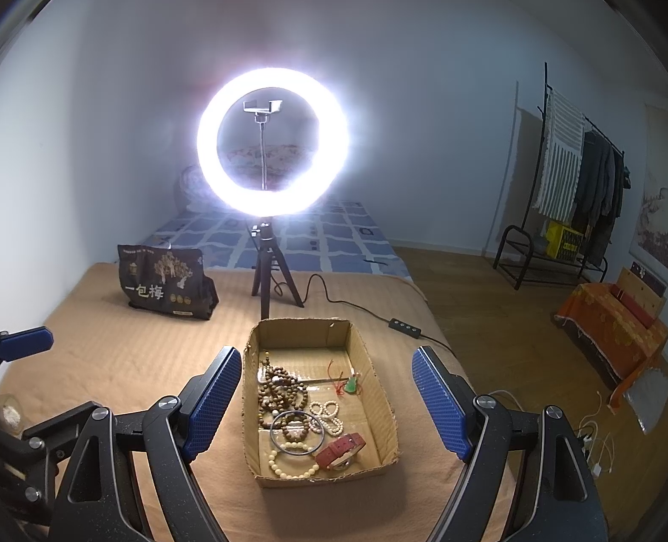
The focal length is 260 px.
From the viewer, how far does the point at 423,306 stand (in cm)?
62.3

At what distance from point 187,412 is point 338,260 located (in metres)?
0.759

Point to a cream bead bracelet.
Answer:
[289,464]

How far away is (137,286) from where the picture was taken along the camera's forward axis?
45.0 centimetres

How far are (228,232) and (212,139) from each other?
602 millimetres

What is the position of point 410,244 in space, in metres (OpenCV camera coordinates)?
(0.564, -0.201, 1.871)

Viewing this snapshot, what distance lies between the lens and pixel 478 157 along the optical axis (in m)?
1.568

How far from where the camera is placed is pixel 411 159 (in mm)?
1577

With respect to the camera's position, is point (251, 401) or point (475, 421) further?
point (251, 401)

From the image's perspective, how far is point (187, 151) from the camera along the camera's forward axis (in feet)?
3.640

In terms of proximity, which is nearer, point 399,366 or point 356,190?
point 399,366

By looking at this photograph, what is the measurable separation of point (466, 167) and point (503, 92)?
74.8 centimetres

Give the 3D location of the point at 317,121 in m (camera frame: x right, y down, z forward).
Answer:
(-0.024, -0.231, 0.357)

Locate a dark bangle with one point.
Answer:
(295,434)

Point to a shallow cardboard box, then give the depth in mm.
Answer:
(323, 479), 196 mm

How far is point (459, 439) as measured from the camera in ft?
0.214

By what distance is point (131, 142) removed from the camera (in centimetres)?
64.9

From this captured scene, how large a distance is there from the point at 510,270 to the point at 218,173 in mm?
2035

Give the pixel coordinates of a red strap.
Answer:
(340, 451)

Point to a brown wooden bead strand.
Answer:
(280, 391)

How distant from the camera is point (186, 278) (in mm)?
452

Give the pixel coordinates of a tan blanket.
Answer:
[119,361]

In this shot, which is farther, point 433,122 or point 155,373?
point 433,122
